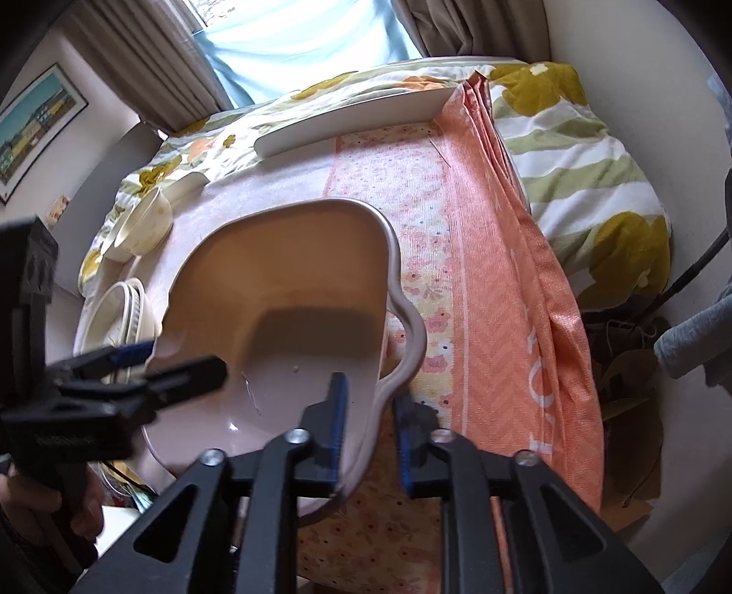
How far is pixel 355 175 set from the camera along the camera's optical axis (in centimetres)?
23.4

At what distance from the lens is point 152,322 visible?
0.224 metres

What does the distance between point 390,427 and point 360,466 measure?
0.058 m

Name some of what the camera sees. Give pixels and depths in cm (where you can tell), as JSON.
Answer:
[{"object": "orange cloth", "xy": [517, 293]}, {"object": "long white platter", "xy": [348, 124], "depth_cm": 25.6}, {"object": "cream bowl", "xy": [144, 224], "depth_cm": 27.8}, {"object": "floral bedspread", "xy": [586, 151]}]

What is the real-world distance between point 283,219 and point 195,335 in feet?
0.314

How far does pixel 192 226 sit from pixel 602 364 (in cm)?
76.0

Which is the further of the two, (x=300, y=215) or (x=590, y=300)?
(x=590, y=300)

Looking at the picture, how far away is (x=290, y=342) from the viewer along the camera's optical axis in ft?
0.572

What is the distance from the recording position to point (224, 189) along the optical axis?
1.031ft

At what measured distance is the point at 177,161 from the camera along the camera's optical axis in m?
0.953

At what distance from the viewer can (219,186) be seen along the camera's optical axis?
321mm

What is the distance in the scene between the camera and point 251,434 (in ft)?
0.508

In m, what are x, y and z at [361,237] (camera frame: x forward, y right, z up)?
(0.135, -0.003, 0.036)

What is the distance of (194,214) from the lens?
32.2 centimetres

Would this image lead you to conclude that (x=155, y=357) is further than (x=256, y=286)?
No

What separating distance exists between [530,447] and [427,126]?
0.932 feet

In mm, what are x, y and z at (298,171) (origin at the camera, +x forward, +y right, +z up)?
(270, -74, 151)

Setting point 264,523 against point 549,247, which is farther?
point 549,247
